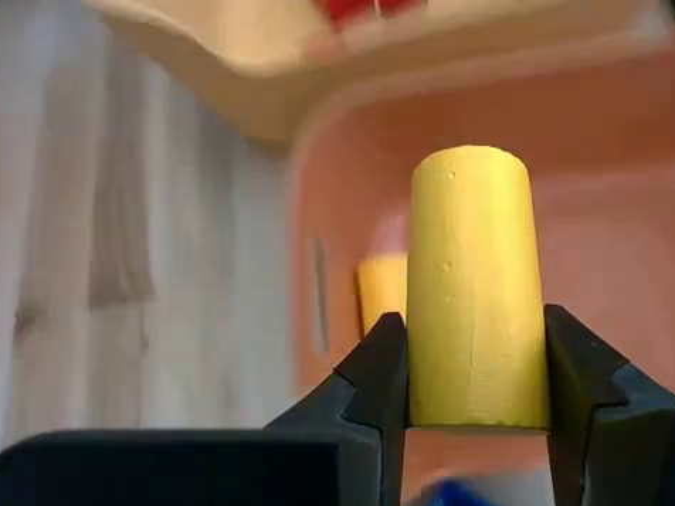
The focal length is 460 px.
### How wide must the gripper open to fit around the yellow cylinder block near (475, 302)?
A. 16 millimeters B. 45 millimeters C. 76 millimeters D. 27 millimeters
D. 27 millimeters

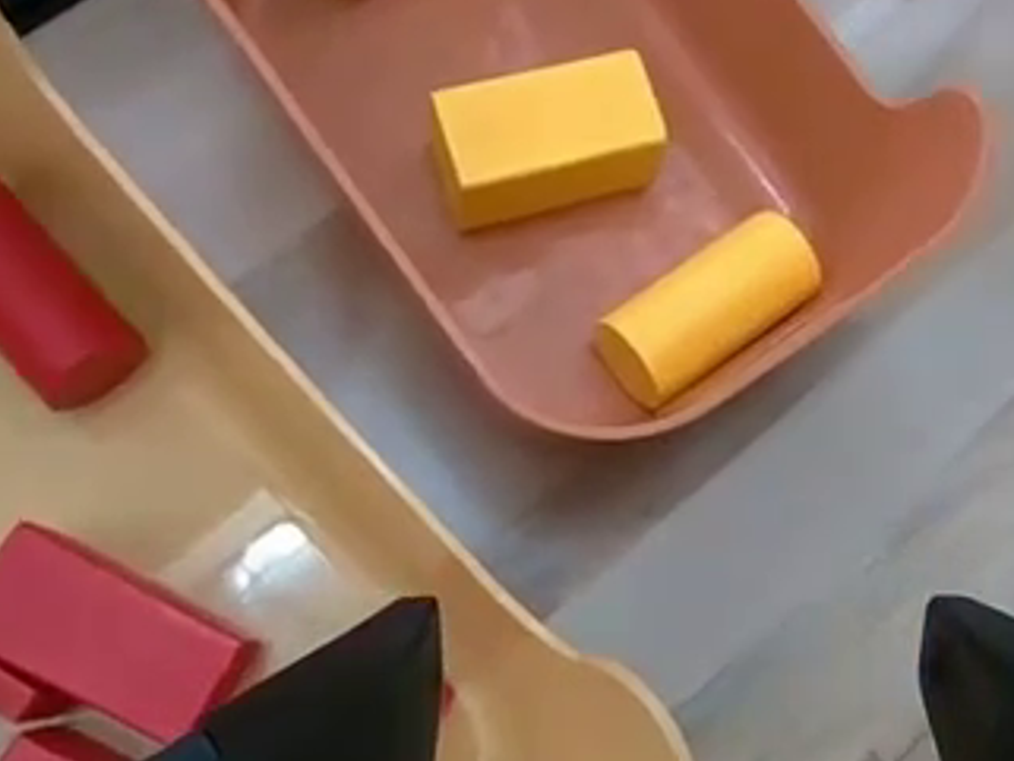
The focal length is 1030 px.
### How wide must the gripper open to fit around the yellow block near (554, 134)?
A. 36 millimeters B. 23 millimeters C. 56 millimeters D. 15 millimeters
A. 36 millimeters

